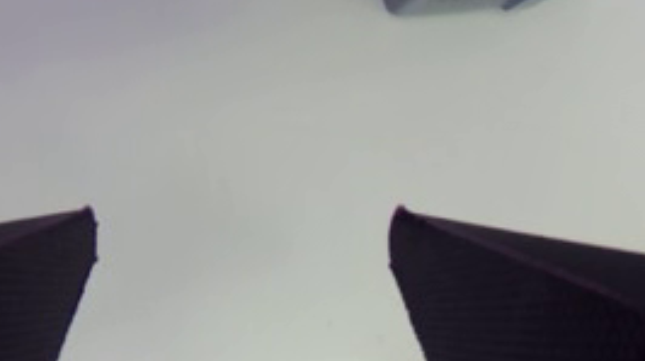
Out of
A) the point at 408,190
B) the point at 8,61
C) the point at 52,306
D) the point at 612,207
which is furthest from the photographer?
the point at 612,207

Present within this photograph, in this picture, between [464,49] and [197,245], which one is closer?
[197,245]

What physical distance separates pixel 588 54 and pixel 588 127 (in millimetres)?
41

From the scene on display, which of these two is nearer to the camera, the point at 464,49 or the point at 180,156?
the point at 180,156

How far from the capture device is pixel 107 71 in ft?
0.721

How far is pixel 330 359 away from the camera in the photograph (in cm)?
24.1

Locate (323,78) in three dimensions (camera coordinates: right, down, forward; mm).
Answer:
(1, -45, 243)

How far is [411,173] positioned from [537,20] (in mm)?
112

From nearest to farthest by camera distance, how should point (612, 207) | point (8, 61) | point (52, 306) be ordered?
point (52, 306), point (8, 61), point (612, 207)

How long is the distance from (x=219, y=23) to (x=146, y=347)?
146 millimetres

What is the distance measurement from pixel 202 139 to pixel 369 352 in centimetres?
12.2

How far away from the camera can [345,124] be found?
245 millimetres

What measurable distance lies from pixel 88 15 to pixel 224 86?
0.225 feet

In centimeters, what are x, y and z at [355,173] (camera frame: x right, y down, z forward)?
(1.5, -0.3, 24.5)

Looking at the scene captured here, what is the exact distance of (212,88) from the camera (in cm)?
23.1

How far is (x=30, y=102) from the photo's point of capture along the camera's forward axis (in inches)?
8.31

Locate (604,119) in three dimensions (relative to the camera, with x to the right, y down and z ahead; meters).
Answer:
(0.161, -0.028, 0.283)

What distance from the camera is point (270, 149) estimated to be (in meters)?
0.236

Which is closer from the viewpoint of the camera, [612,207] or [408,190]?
[408,190]

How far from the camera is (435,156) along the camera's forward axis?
0.255m

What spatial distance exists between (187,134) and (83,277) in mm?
133

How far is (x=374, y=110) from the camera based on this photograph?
24.8 cm

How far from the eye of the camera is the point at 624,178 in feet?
0.936
